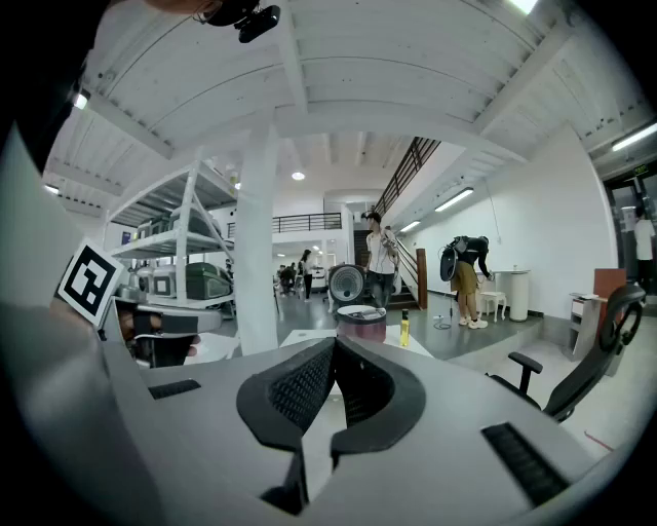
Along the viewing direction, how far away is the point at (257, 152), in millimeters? Roughly 1110 mm.
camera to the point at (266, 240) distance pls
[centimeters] That's 120.7 cm.
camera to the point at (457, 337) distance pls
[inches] The point at (457, 337) sits about 60.8 in away.
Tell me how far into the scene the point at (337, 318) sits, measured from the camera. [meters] It's 0.834 m away.
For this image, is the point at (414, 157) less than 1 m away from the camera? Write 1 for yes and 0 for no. 0
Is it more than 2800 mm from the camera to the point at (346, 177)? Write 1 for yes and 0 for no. 1
